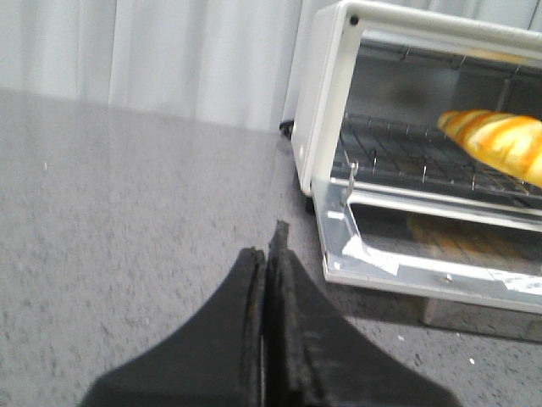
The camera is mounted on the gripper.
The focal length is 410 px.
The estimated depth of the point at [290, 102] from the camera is 76.2 cm.
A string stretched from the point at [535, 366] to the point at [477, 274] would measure 6.4 cm.
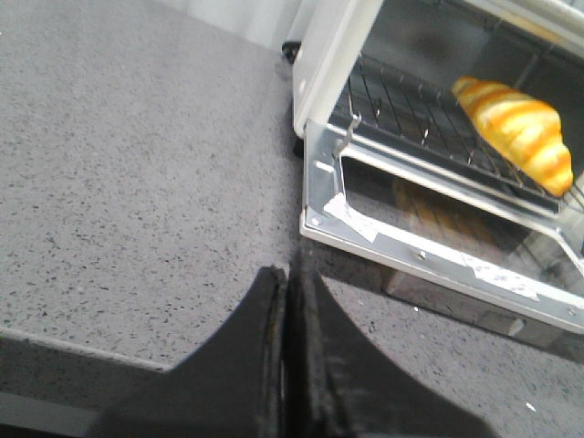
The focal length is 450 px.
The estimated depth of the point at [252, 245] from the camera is 28.9 cm.
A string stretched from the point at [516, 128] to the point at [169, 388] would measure 40.1 cm.
